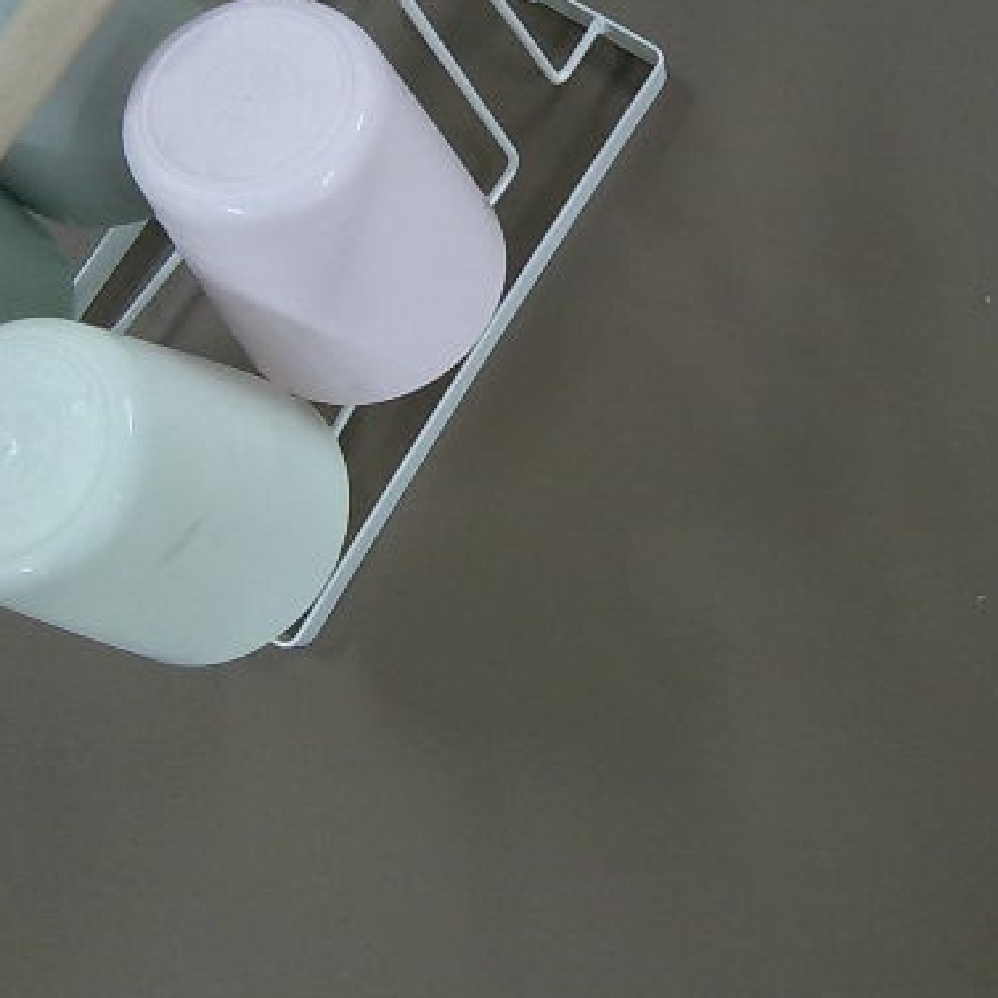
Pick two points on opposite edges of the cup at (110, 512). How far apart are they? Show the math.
Real span: about 6.4 cm
Endpoints: (71, 631), (166, 348)
Span in pixels = sqrt((166 - 71)^2 + (631 - 348)^2) = 299 px
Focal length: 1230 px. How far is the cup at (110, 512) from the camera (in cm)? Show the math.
Depth = focal length * real span / span in pixels = 1230 * 6.4 / 299 = 26.3 cm
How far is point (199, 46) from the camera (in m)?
0.26
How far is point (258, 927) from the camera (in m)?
0.38
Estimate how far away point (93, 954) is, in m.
0.38
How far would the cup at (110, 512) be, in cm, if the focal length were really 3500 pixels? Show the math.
Depth = focal length * real span / span in pixels = 3500 * 6.4 / 299 = 74.9 cm
